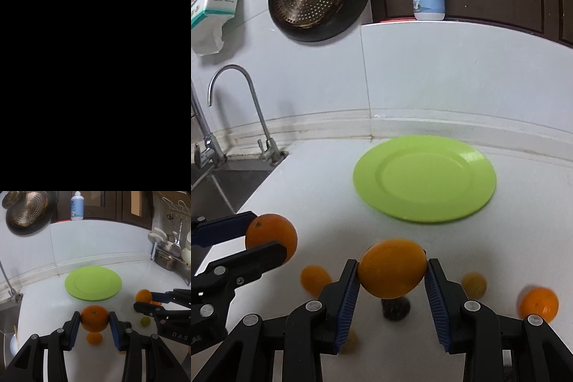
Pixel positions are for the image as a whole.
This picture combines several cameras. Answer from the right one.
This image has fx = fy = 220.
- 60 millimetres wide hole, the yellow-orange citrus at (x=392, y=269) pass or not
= Yes.
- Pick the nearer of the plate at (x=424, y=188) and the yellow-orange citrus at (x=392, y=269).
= yellow-orange citrus
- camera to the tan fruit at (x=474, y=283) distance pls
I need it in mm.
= 188
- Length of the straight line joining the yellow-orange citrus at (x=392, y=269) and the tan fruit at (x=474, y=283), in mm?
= 123
